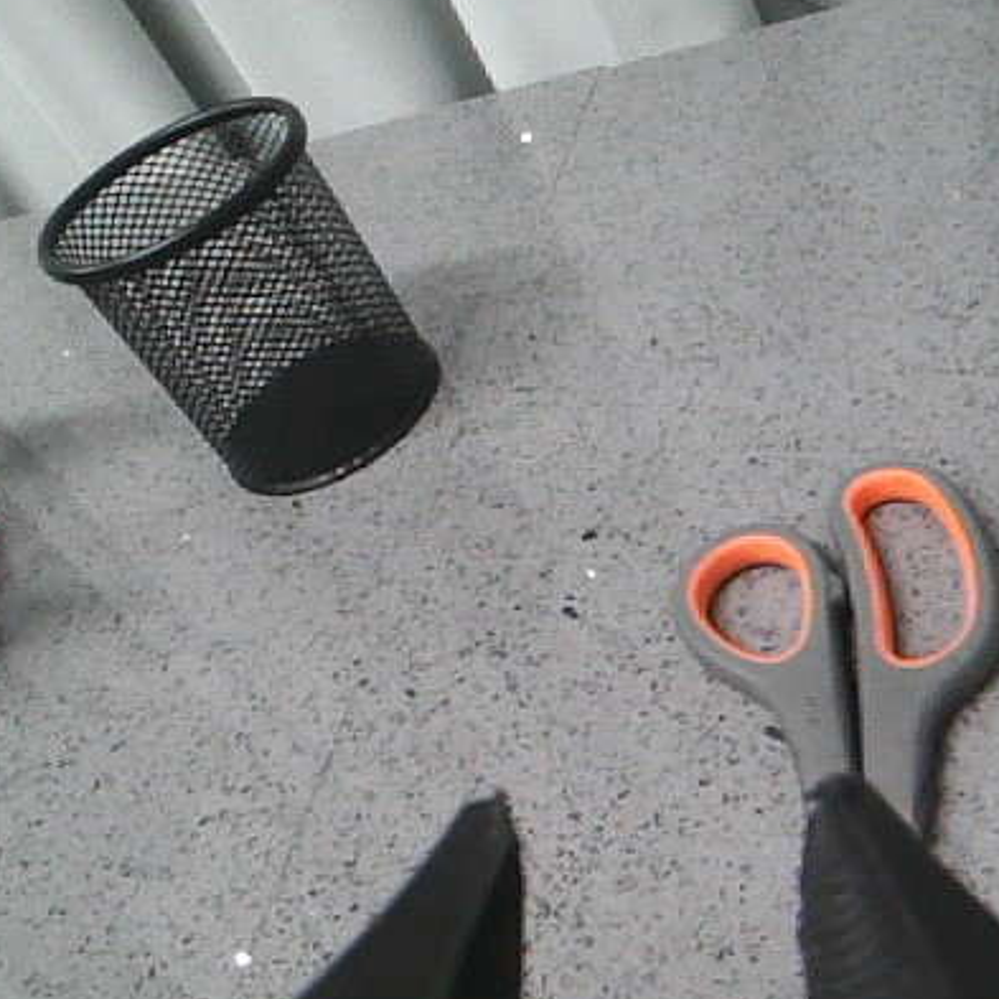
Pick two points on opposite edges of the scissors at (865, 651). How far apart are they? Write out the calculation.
True size ≈ 6.3 cm
Edge pixels: (778, 720), (993, 552)
Size in the image = sqrt((993 - 778)^2 + (720 - 552)^2) = 273 px
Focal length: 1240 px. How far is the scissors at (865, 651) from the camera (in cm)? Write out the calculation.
Distance = focal length * true size / size in the image = 1240 * 6.3 / 273 = 28.6 cm
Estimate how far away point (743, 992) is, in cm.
24.5
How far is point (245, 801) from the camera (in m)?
0.33
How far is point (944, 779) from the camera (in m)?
0.26
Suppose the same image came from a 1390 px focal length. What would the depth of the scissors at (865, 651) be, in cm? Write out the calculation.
Distance = focal length * true size / size in the image = 1390 * 6.3 / 273 = 32.1 cm
